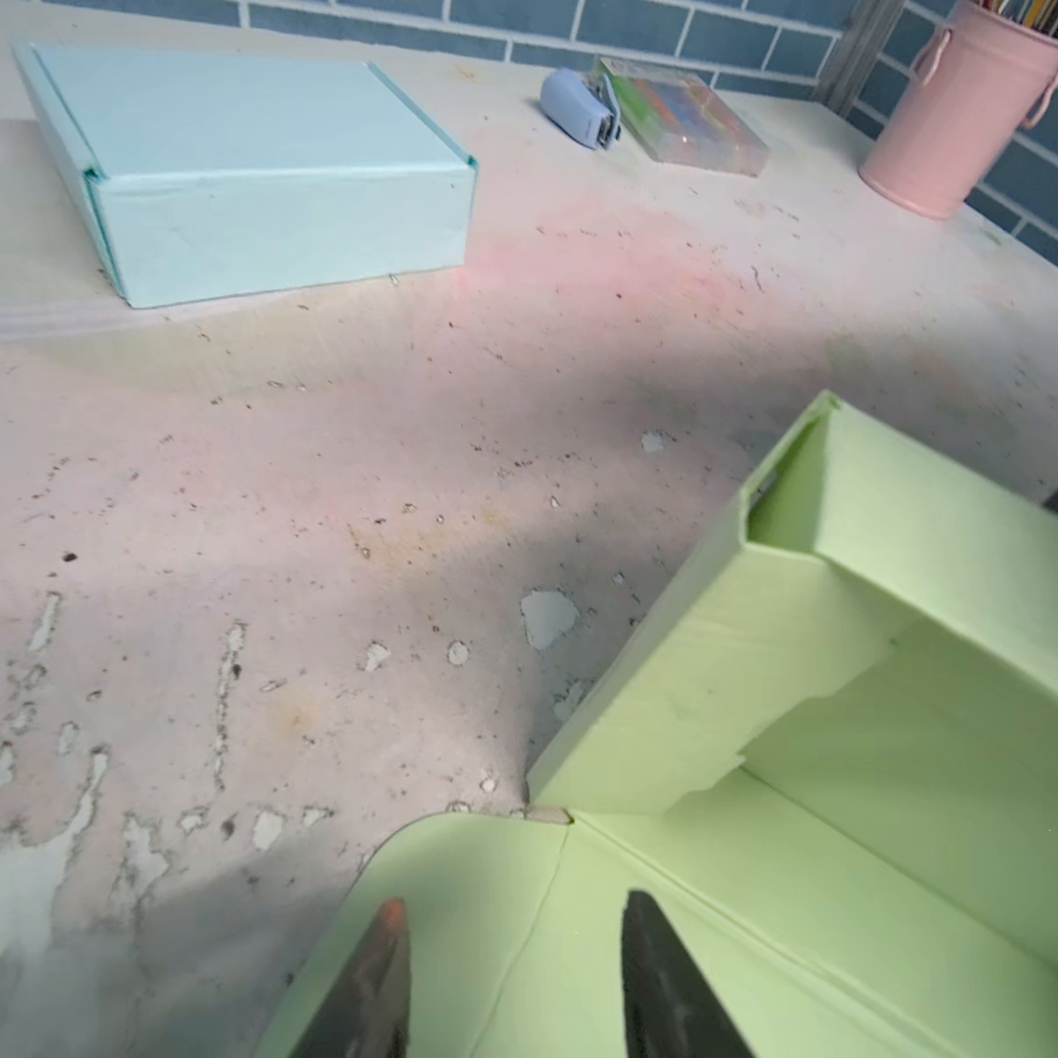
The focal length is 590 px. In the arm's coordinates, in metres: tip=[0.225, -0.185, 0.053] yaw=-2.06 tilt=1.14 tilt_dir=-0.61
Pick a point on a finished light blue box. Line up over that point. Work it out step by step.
Finished light blue box: pixel (249, 174)
Spot straight below the gripper: (452, 966)
Gap right in the picture: about -0.094 m
Gap up in the picture: about 0.225 m
Picture right, in the arm's axes = (cos(yaw), sin(yaw)) = (cos(-2.06), sin(-2.06)) = (-0.470, -0.883)
Picture up, in the arm's axes = (-sin(yaw), cos(yaw)) = (0.883, -0.470)
Move = gap right * picture right + gap up * picture up = -0.094 * (-0.470, -0.883) + 0.225 * (0.883, -0.470) = (0.243, -0.023) m
New position = tip + move = (0.225, -0.185) + (0.243, -0.023) = (0.468, -0.208) m
Length of the move = sqrt(0.243^2 + (-0.023)^2) = 0.244 m
Lined up already (within 0.02 m)? 0.244 >= 0.02, so no
